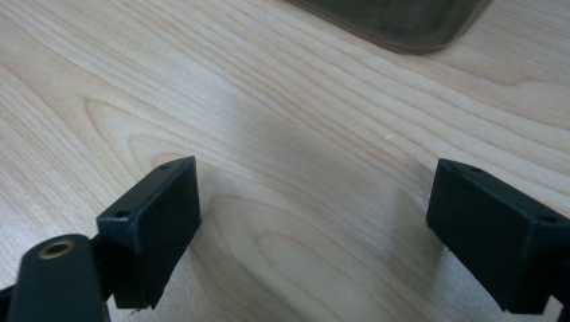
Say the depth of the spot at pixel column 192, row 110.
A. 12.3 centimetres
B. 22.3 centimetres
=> A.
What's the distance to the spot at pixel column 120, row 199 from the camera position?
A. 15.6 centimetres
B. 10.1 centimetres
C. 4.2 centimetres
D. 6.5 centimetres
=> D.
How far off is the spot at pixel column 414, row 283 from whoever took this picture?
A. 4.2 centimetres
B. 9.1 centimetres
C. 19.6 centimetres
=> B.
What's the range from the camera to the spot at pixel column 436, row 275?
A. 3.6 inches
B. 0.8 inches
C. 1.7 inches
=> A.
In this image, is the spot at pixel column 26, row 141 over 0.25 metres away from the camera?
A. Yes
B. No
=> B.
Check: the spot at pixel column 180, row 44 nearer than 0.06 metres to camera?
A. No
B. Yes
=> A.
